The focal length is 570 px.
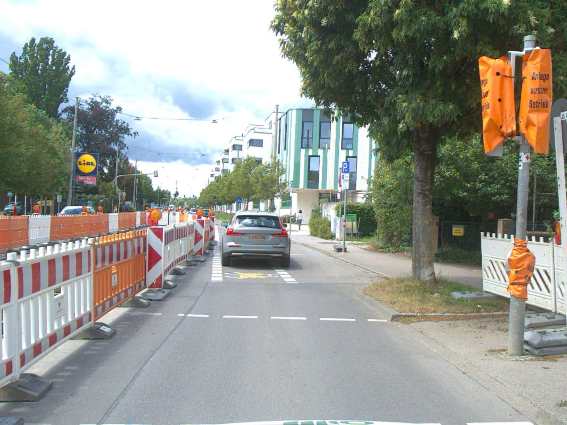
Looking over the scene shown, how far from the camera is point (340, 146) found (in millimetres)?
57348

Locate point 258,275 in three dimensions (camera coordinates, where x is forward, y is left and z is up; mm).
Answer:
(13665, 586, -1417)

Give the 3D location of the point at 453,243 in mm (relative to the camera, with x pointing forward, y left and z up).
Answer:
(21090, -6302, -1105)

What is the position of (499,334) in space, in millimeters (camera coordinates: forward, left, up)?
(7184, -2734, -1477)

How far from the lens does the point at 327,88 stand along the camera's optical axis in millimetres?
11699

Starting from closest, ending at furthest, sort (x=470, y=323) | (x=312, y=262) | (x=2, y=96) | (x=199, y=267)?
(x=470, y=323) → (x=199, y=267) → (x=312, y=262) → (x=2, y=96)

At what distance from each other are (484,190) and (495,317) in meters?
9.02

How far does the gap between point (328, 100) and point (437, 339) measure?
6523 millimetres

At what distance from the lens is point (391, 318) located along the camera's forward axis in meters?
8.36

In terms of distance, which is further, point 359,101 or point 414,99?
point 359,101

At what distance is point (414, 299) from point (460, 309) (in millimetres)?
908

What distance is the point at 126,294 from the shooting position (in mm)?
8476

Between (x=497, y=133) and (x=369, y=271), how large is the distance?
9.09 meters

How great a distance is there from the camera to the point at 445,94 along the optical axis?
8.41 meters

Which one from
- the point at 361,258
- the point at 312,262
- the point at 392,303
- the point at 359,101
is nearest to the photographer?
the point at 392,303

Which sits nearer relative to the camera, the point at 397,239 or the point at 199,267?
the point at 199,267

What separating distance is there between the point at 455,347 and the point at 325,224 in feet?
85.1

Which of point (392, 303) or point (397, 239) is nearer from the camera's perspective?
point (392, 303)

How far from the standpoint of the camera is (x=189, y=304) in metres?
9.43

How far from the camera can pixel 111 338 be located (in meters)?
6.71

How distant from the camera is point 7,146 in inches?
1224

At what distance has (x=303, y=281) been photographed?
12.5m

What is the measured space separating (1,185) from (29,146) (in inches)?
124
